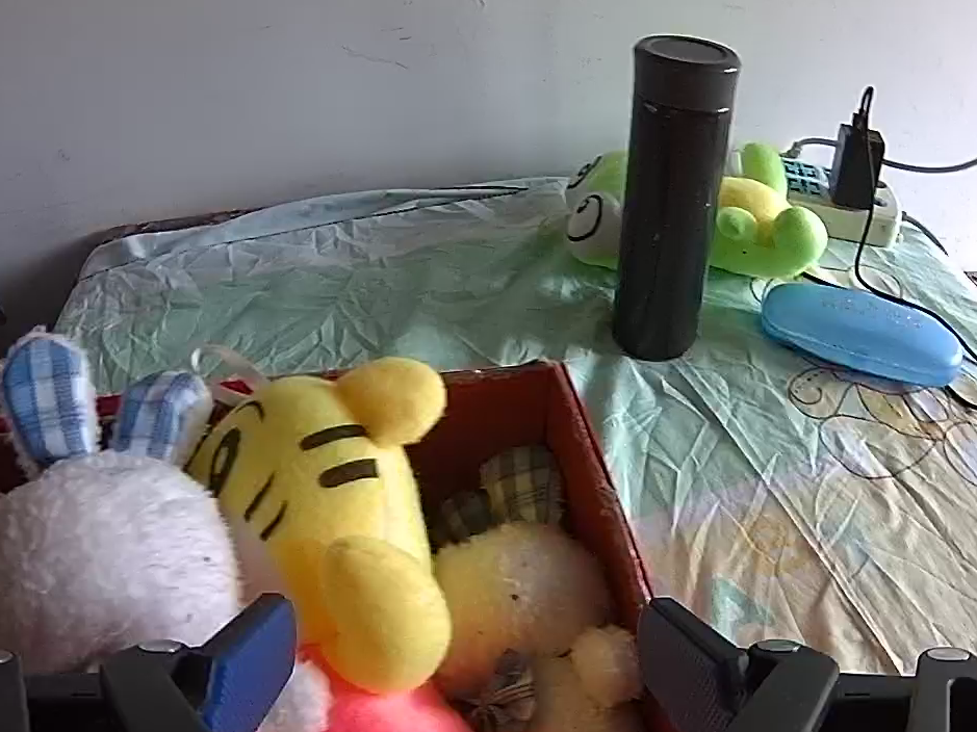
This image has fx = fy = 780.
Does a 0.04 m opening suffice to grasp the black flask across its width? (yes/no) no
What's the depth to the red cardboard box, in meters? 0.26 m
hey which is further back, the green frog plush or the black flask the green frog plush
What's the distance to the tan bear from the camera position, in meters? 0.23 m
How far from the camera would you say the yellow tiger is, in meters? 0.20 m
